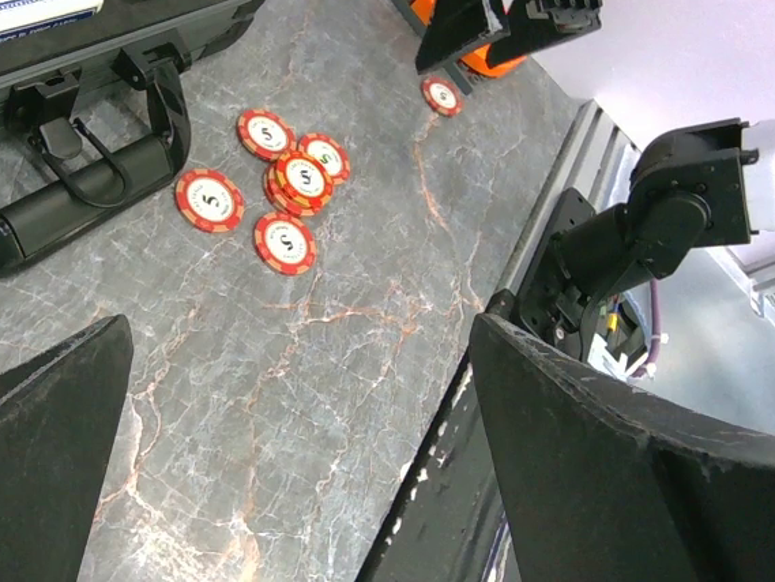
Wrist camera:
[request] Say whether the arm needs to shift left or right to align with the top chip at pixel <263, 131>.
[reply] Left
